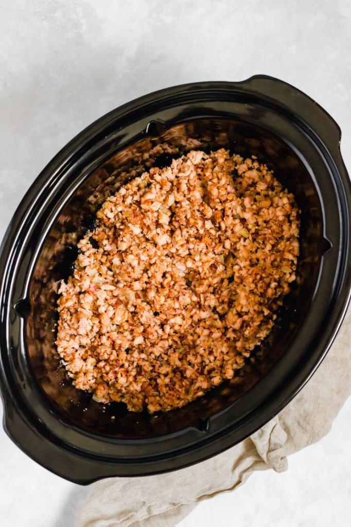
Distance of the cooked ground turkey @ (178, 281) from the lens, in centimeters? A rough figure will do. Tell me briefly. Looking through the camera, the cooked ground turkey @ (178, 281) is about 55 cm away.
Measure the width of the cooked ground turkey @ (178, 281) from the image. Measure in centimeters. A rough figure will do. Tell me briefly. In reality, the cooked ground turkey @ (178, 281) is 16 cm wide.
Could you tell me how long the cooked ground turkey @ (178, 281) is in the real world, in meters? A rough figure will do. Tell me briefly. Tip to tip, the cooked ground turkey @ (178, 281) measures about 0.22 m.
